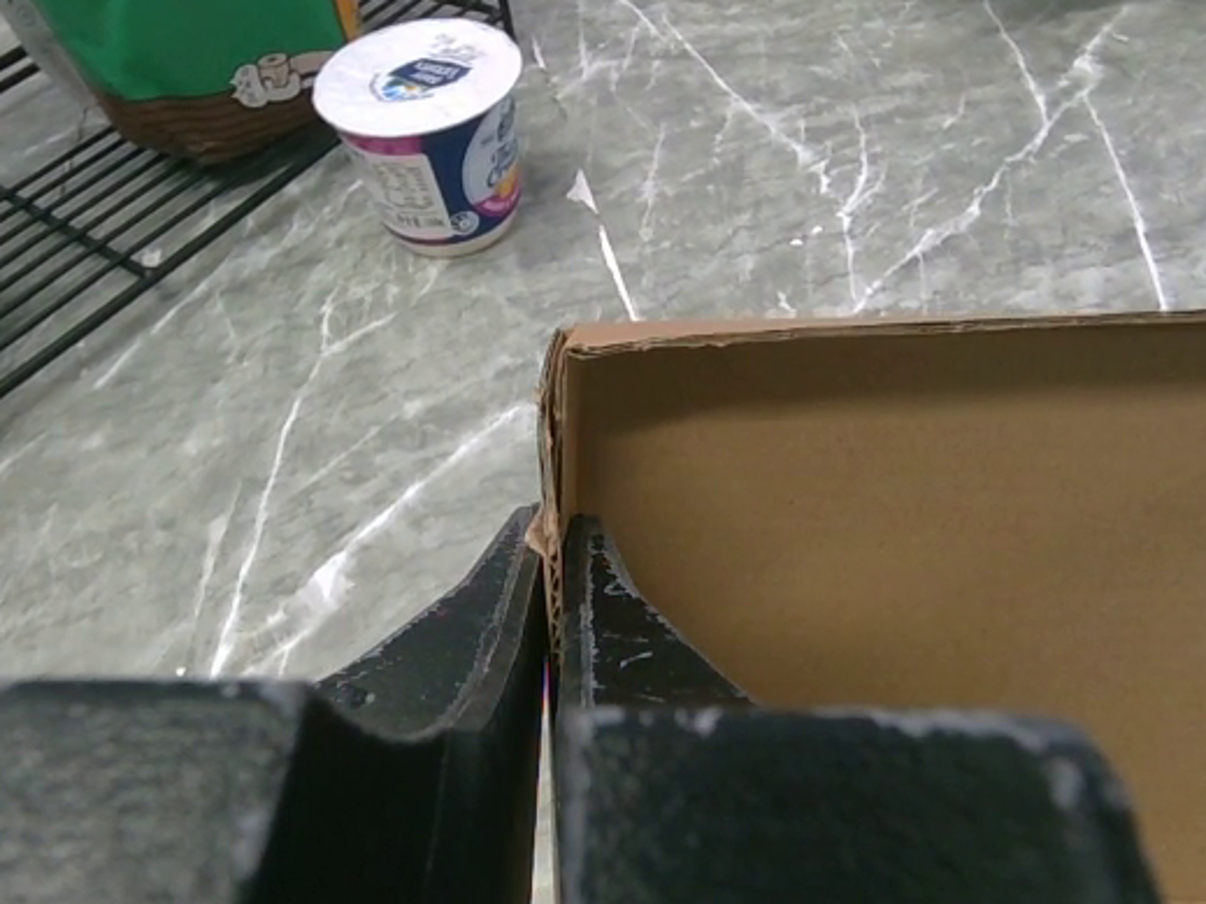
Pick the yogurt cup as your reference: is the paper box @ (x=1070, y=519) to the left or to the right in the frame?
right
Is the yogurt cup over 0.1 m wide? Return a boolean.
false
In terms of distance from the camera, is the yogurt cup closer or farther than the paper box @ (x=1070, y=519)?
farther
Regarding the picture, is the paper box @ (x=1070, y=519) down or up from the yogurt cup?
down
